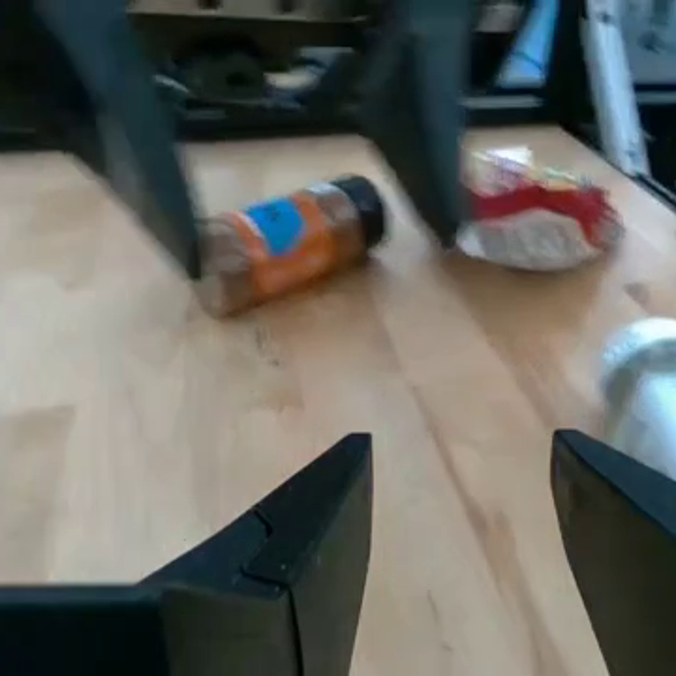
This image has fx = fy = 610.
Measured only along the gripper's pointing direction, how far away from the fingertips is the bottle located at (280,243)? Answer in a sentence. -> Moving straight along its axis, the tool tip reaches the level of the bottle located at (280,243) after 19.3 cm.
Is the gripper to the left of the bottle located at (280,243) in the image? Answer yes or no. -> No.
